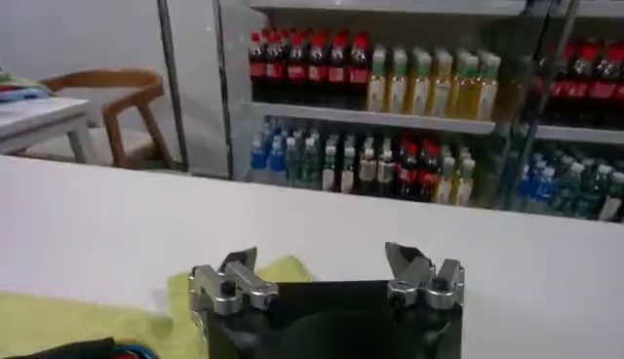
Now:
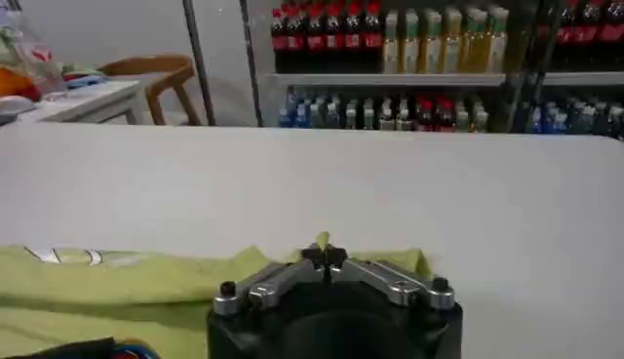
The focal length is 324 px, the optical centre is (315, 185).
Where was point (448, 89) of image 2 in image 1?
[435, 132]
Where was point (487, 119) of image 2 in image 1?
[474, 167]
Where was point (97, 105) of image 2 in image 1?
[31, 125]
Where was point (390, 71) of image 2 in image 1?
[375, 109]
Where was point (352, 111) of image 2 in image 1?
[332, 148]
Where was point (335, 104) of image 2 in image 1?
[314, 139]
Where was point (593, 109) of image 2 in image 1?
[581, 166]
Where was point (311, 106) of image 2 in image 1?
[287, 140]
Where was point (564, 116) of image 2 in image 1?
[551, 170]
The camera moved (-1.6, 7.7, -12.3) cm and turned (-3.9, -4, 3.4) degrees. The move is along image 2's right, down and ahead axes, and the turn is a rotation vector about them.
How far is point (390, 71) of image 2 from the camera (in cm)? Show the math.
Same point in image 1: (375, 109)
Lens distortion: small
With the camera's turn undone = (375, 109) rotated by (3.9, 4, -3.4) degrees = (395, 80)
Shift in y = 80 − 71 = 9 px, too small to triangulate
Depth by eye ≈ 122.4 cm
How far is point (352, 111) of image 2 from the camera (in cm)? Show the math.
Same point in image 1: (332, 148)
Lens distortion: small
With the camera's turn undone = (332, 148) rotated by (3.9, 4, -3.4) degrees = (352, 124)
Shift in y = 124 − 111 = 13 px
Pixels from centre = 124 − 185 = -61 px
Depth = (focal length × move down − pixels from centre × move ahead) ÷ shift = (324 × 7.7 − (-61) × (-12.3)) ÷ 13 = (2494.8 − 750.3) ÷ 13 = 1744.5 ÷ 13 = 134.2 cm
